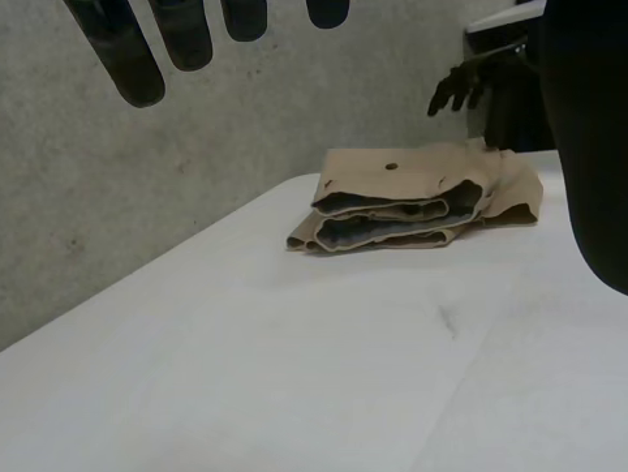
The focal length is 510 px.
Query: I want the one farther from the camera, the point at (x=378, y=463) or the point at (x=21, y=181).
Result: The point at (x=21, y=181).
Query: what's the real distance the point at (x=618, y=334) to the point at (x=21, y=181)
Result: Roughly 65.3cm.
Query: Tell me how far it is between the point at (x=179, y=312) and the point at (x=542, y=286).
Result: Roughly 37.4cm.
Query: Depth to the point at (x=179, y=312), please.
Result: Roughly 57.2cm.
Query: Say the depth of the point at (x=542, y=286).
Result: Roughly 40.5cm.
